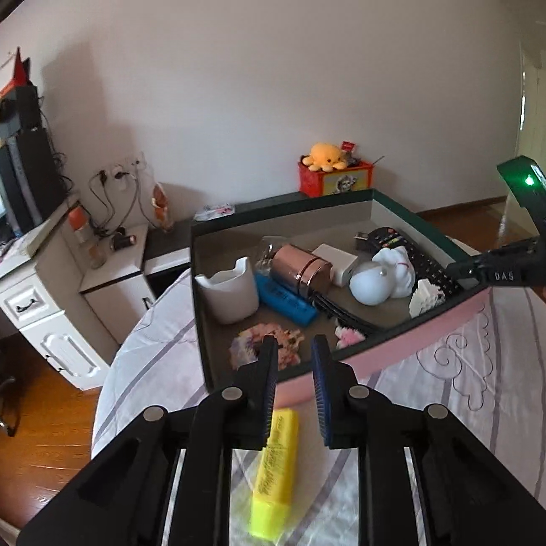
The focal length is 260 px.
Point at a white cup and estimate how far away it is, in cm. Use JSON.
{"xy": [229, 294], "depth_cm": 23.1}
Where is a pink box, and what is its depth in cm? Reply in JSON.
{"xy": [403, 349], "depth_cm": 19.8}
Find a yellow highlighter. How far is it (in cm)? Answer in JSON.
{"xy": [275, 466], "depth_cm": 13.5}
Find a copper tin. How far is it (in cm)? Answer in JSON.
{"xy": [300, 269], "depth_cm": 25.3}
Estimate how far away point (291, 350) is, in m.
0.207
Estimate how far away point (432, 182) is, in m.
1.663
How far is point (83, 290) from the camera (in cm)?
76.6
